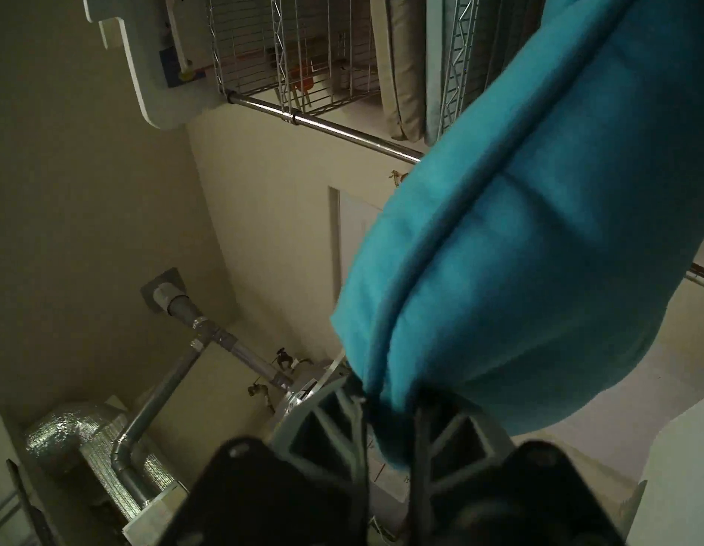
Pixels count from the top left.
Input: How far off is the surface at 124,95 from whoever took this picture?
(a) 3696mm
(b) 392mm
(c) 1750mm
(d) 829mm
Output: (c)
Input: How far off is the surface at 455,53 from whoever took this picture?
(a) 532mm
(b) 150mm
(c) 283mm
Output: (a)
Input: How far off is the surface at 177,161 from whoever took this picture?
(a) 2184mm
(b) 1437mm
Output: (a)
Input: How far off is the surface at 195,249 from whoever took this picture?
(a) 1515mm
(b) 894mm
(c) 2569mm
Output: (c)
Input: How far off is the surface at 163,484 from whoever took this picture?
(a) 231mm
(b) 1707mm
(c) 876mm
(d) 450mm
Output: (b)
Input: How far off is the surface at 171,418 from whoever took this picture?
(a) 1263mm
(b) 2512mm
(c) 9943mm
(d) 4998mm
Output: (b)
